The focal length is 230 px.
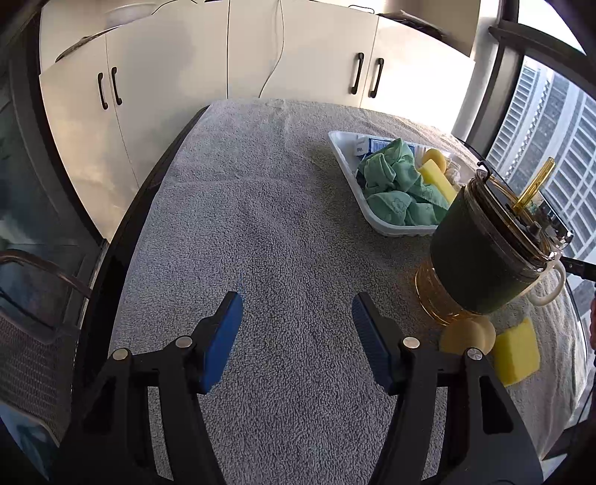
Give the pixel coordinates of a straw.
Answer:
(535,183)

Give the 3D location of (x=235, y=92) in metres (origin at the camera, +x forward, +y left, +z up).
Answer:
(0.520, 0.163, 0.399)

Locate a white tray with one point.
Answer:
(345, 149)

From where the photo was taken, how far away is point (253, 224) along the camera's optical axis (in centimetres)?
21.0

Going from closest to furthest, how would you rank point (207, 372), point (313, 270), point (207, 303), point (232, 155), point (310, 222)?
point (207, 372)
point (207, 303)
point (313, 270)
point (310, 222)
point (232, 155)

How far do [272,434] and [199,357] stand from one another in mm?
88

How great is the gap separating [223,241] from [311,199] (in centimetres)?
10.2

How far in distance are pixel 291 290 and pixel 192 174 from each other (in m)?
0.191

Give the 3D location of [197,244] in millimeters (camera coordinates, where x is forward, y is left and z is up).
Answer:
(191, 86, -5)

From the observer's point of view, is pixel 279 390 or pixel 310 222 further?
pixel 310 222

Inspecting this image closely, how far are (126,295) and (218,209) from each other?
12.2cm

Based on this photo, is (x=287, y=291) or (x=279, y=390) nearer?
(x=279, y=390)

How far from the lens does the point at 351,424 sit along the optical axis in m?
0.110

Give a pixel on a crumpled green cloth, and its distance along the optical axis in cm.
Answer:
[399, 187], 20.0 cm

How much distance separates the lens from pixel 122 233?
19.2cm

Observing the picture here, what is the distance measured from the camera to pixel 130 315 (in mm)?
139

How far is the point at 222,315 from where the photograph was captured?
9.2cm

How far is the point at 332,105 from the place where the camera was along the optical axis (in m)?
0.490

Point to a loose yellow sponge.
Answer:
[516,354]

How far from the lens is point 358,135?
0.306 m

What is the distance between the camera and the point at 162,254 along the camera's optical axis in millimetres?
178
